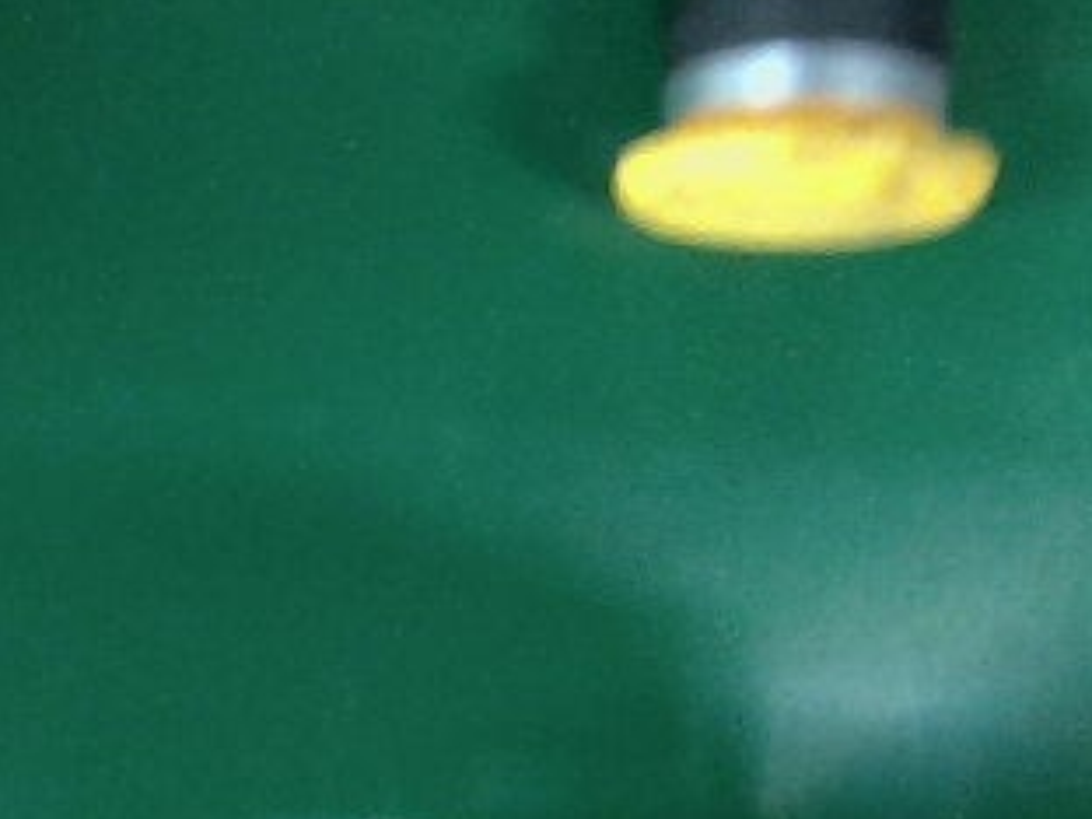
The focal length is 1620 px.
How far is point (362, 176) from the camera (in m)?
0.187
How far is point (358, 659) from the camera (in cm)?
19.5
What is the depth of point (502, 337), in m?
0.190
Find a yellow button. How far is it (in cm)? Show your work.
Position in the image: (817, 173)
Edge pixels: (614, 178), (995, 178)
Size in the image = 995 - 614 = 381 px
Physical size ≈ 4.3 cm
Depth = focal length · physical size / size in the image = 1620 · 4.3 / 381 = 18.3 cm
